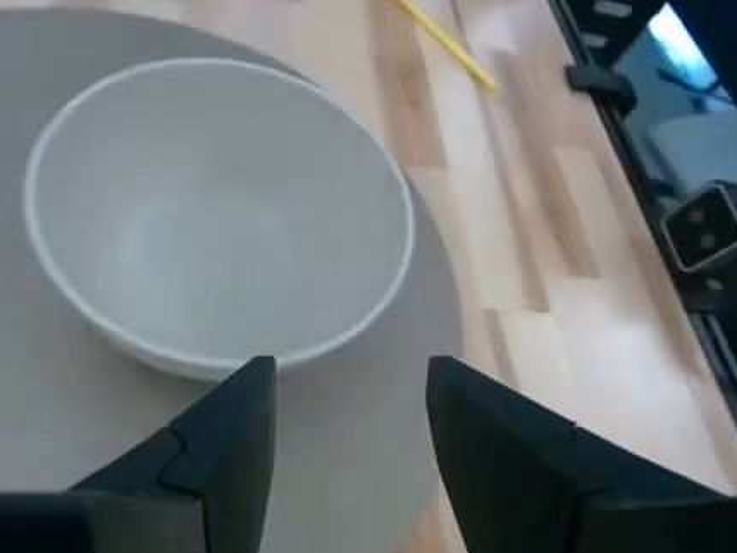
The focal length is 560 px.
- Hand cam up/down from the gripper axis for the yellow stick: up
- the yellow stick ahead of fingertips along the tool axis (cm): 38.9
